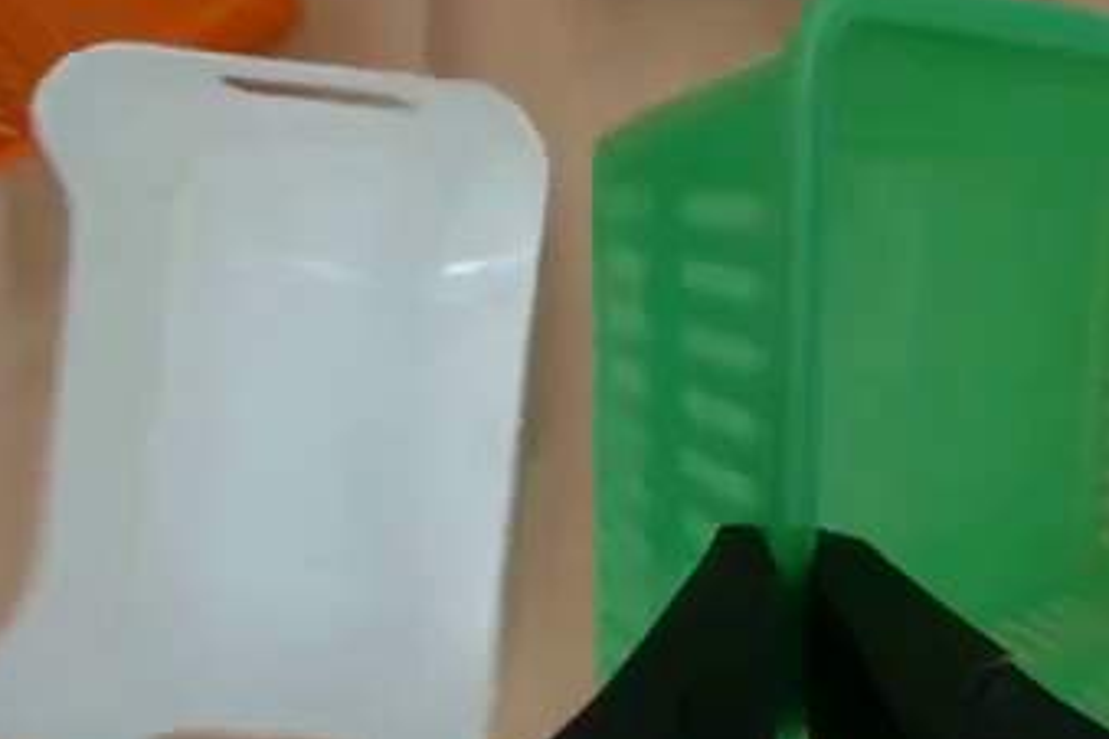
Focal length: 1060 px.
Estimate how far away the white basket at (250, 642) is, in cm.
32.6
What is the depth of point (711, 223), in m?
0.127
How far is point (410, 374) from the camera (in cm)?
36.3
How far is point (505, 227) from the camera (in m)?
0.362
